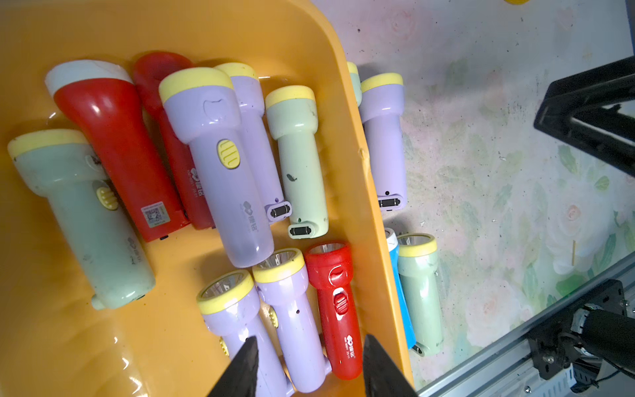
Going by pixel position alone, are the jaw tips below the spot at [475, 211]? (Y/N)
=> Y
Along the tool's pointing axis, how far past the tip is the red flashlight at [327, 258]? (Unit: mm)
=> Roughly 93 millimetres
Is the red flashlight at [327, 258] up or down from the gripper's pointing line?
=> Down
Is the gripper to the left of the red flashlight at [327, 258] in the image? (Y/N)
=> Y
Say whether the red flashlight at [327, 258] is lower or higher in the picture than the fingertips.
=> Higher
